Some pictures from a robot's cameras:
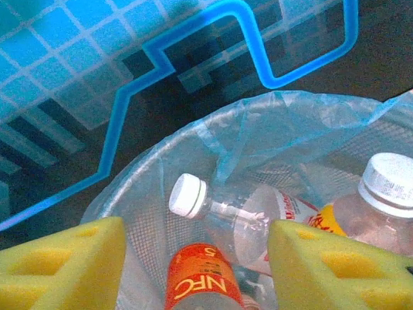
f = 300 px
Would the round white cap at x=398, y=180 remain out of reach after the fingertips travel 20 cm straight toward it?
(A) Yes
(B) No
(B)
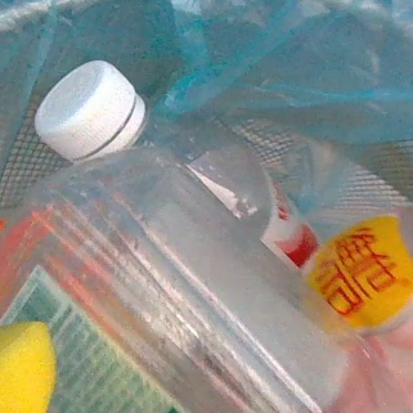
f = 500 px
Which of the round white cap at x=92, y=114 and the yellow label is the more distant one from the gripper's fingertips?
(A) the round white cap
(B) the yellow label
(A)
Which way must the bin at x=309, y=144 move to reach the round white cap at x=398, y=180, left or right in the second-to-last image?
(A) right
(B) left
(A)
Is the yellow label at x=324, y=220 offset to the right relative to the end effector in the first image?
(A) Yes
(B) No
(A)
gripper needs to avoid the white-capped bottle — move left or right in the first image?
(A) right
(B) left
(B)
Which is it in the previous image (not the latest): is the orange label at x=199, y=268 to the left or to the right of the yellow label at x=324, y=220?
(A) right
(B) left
(B)
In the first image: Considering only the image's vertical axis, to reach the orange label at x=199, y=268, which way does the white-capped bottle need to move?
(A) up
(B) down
(B)
